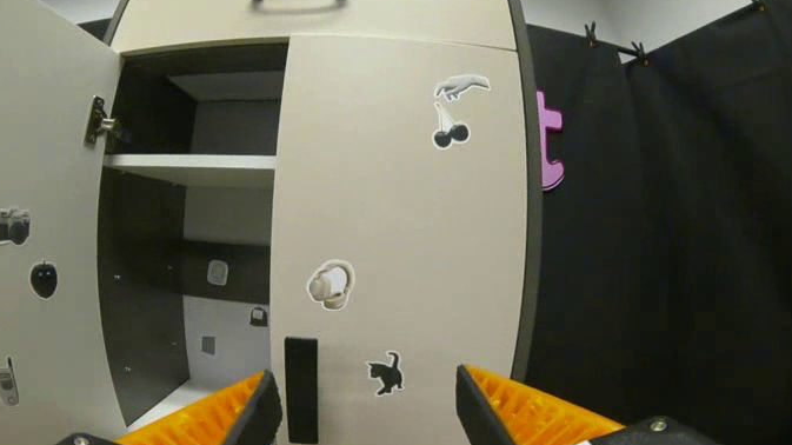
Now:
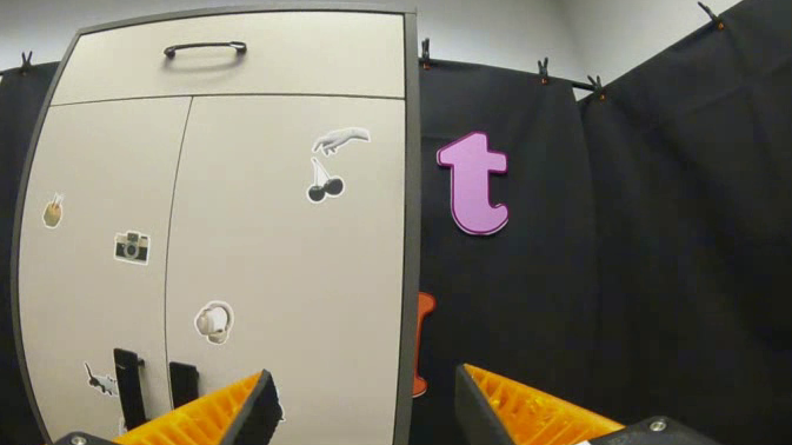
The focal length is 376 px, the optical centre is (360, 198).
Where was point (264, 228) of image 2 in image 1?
[388, 177]
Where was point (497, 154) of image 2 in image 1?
[553, 112]
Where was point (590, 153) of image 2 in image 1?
[636, 119]
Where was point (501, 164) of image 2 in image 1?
[557, 121]
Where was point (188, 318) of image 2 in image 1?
[300, 282]
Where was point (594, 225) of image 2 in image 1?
[641, 189]
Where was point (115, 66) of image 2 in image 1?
[190, 9]
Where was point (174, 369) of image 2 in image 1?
[290, 343]
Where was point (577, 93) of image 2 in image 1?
[622, 57]
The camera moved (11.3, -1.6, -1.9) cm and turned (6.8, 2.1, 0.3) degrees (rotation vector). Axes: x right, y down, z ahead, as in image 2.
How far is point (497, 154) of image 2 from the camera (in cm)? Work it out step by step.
In image 1: (553, 112)
Lens distortion: too large to triangulate
Estimated depth ~ 87.6 cm
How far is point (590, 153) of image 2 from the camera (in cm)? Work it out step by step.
In image 1: (636, 119)
Lens distortion: too large to triangulate
Estimated depth ~ 95.7 cm
